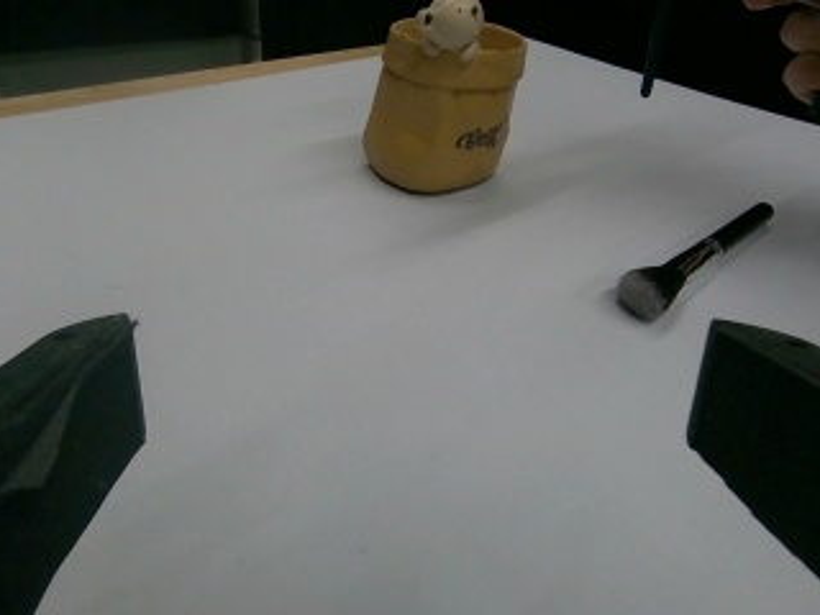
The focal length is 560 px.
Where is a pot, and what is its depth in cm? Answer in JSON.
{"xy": [442, 108], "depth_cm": 28.6}
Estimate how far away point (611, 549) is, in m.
0.158
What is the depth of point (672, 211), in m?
0.329
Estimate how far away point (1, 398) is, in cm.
6.3
